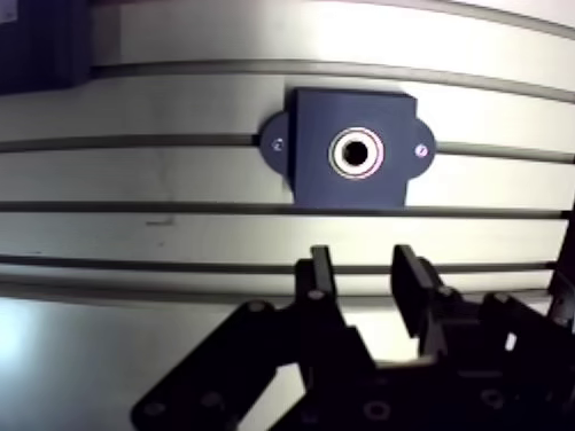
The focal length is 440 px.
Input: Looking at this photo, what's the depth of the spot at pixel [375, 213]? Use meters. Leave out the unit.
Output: 0.319
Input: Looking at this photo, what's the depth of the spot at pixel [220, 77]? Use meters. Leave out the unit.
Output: 0.273
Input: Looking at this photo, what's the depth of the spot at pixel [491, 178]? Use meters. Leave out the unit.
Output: 0.307
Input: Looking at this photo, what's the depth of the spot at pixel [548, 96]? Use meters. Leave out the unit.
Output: 0.287
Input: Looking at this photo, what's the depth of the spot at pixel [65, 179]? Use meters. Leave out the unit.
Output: 0.298
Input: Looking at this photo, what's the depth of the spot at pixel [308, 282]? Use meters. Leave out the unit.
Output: 0.151
